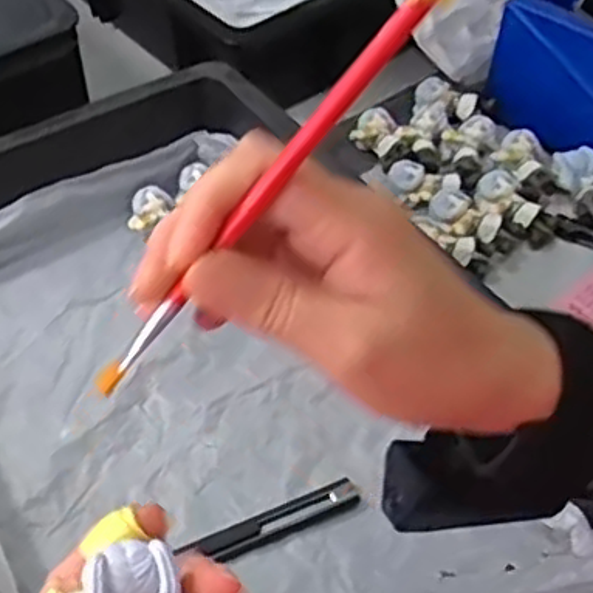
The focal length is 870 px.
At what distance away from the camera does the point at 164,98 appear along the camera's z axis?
2.016 feet

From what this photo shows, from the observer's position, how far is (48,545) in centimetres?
45.1

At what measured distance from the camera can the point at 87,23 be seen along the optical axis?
2.629 feet

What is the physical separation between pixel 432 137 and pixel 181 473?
1.066ft

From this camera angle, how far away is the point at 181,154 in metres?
0.634

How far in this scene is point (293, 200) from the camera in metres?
0.264

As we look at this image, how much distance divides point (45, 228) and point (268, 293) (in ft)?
1.199

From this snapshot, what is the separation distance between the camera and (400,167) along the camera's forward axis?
0.636 m

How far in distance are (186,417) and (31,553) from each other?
0.119 metres

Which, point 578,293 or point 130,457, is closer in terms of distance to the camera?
point 130,457

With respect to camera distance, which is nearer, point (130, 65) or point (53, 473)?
point (53, 473)

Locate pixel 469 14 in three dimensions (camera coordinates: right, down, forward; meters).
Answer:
(0.124, -0.204, 0.665)

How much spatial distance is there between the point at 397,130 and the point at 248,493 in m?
0.311

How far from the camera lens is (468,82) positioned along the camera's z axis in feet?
2.258

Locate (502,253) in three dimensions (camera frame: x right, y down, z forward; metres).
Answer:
(0.135, -0.028, 0.598)

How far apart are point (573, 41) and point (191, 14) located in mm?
277

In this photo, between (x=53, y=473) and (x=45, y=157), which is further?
(x=45, y=157)

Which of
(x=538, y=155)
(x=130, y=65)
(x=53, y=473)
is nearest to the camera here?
(x=53, y=473)

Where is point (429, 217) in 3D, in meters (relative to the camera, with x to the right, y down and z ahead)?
(0.089, -0.053, 0.608)

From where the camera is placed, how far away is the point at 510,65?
2.155 feet

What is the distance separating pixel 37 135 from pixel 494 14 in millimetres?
339

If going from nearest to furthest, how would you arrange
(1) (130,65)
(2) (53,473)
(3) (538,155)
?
(2) (53,473), (3) (538,155), (1) (130,65)

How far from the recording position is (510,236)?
1.972 feet
